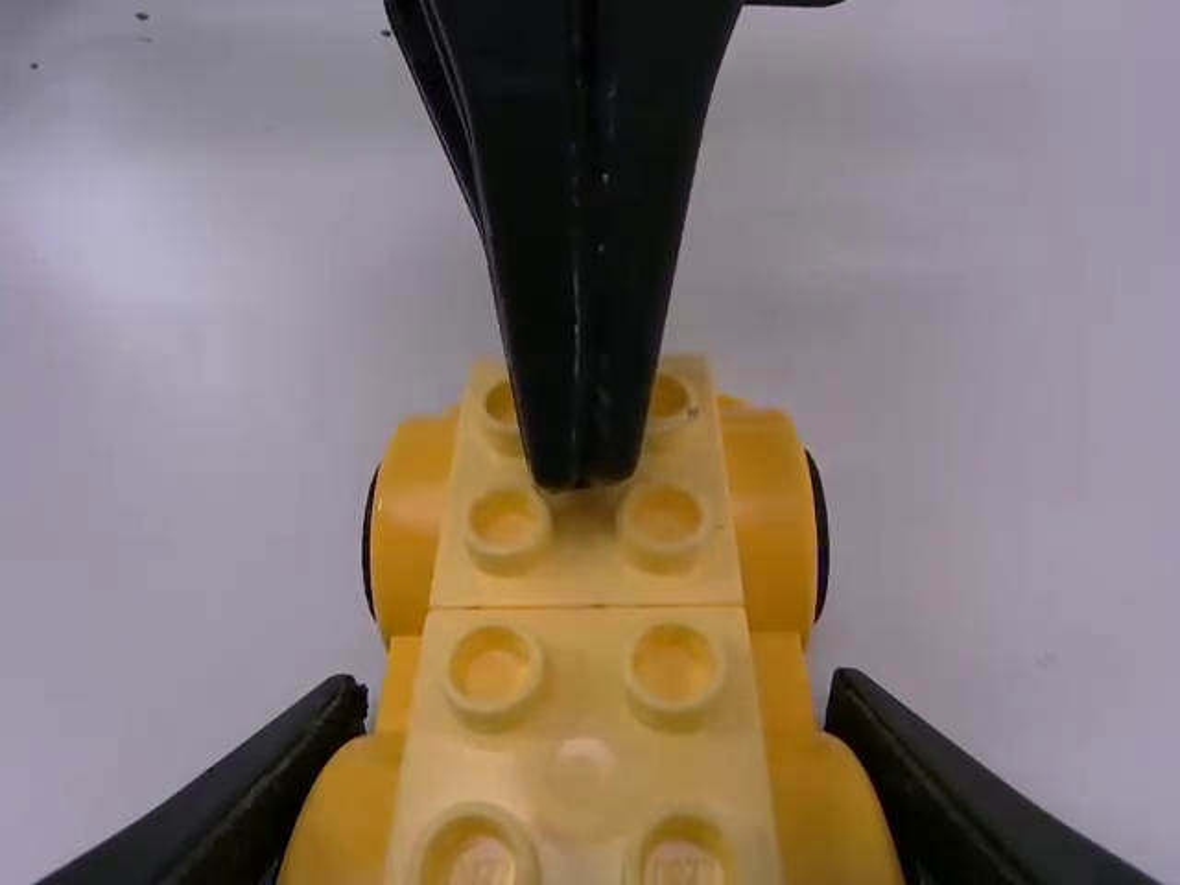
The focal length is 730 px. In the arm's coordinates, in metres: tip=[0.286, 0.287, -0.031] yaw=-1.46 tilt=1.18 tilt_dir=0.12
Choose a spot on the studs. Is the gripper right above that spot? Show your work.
Studs: pixel (664, 526)
Going straight down, the gripper lands at: (597, 716)
Offset right in the picture ≈ 0.008 m
Offset up in the picture ≈ 0.009 m
Picture right, in the arm's axes = (cos(yaw), sin(yaw)) = (cos(-1.46), sin(-1.46)) = (0.111, -0.994)
Picture up, in the arm's axes = (-sin(yaw), cos(yaw)) = (0.994, 0.111)
Move = offset right × picture right + offset up × picture up = 0.008 × (0.111, -0.994) + 0.009 × (0.994, 0.111) = (0.010, -0.007) m
Target = tip + move = (0.286, 0.287) + (0.010, -0.007) = (0.296, 0.280) m
Length of the move = √(0.010² + (-0.007)²) = 0.012 m
Lined up (within 0.02 m)? 0.012 < 0.02, so yes
